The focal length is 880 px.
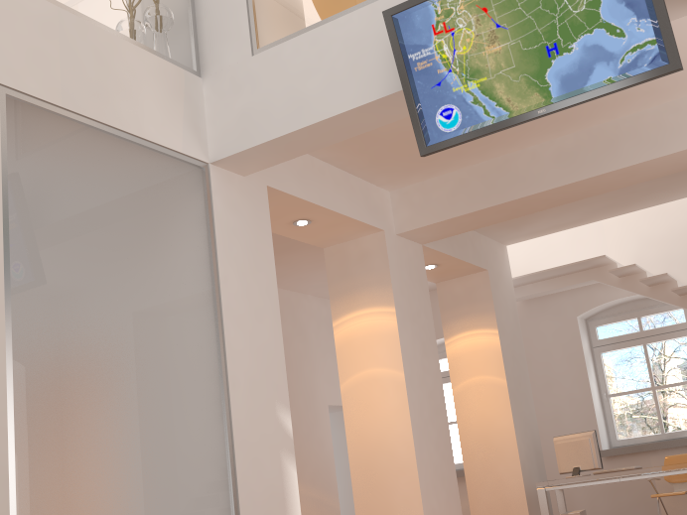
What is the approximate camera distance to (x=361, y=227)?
7.38 m

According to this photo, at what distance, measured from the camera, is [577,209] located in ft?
29.6

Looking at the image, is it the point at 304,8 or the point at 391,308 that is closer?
the point at 304,8

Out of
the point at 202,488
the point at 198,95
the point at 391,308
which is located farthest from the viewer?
the point at 391,308

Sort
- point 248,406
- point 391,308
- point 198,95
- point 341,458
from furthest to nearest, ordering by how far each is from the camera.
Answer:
point 341,458
point 391,308
point 198,95
point 248,406

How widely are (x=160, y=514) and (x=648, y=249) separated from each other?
297 inches

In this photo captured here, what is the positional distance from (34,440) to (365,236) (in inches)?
159

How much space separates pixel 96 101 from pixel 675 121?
4.18 metres

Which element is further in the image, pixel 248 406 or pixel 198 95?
pixel 198 95

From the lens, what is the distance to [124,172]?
5004 mm

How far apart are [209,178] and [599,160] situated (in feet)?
10.1

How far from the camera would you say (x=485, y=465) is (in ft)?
29.6

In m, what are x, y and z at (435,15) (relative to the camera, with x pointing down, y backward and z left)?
(-1.28, -4.65, -0.49)

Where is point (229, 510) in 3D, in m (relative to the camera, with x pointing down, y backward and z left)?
(1.45, -5.04, 0.65)

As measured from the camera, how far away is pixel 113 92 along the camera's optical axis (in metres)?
5.06

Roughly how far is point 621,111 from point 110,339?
4208 mm

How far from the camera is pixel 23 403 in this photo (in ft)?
13.3

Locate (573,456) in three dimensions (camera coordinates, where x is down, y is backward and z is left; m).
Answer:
(1.98, -8.64, -2.28)

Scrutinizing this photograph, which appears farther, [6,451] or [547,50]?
[547,50]

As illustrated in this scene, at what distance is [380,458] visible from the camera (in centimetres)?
719

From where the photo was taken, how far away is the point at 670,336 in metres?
10.4

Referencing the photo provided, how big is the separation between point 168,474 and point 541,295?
670 centimetres

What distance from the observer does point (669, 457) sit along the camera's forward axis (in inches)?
373
